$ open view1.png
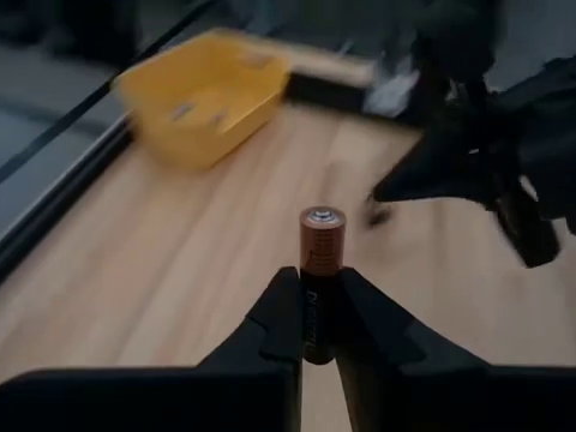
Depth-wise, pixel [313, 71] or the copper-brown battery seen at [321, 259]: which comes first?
In the comparison between pixel [313, 71] and the copper-brown battery seen at [321, 259], the closer to the camera is the copper-brown battery seen at [321, 259].
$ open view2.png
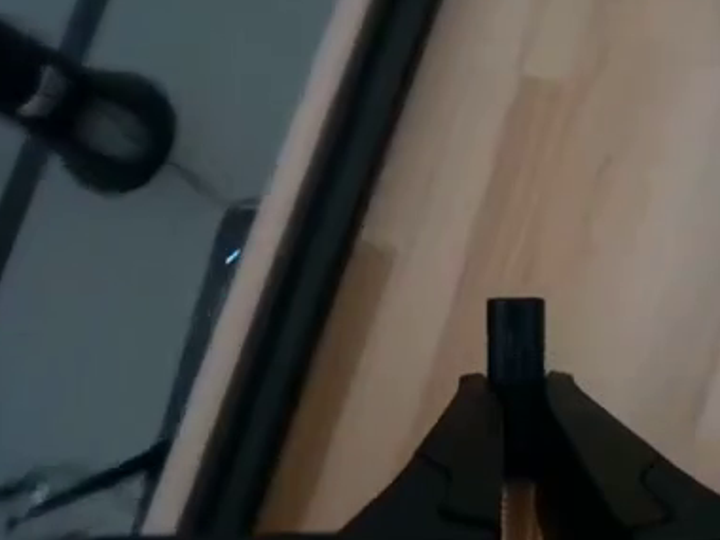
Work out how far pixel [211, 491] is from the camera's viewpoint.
In camera coordinates, pixel [211, 491] has a depth of 8 inches.
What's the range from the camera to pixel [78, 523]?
The depth of pixel [78, 523] is 48 inches.
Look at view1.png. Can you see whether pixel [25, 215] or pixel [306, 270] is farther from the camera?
For pixel [25, 215] versus pixel [306, 270], the deeper object is pixel [25, 215].
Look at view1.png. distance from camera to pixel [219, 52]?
The distance from the camera to pixel [219, 52] is 22 inches.
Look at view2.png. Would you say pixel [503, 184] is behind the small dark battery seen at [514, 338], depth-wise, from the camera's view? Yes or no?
Yes.
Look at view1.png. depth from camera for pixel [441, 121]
The depth of pixel [441, 121] is 10 inches.
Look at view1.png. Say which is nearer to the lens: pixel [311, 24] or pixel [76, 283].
Between pixel [311, 24] and pixel [76, 283], the one more in the foreground is pixel [76, 283].
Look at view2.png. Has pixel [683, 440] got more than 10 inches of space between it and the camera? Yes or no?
No.
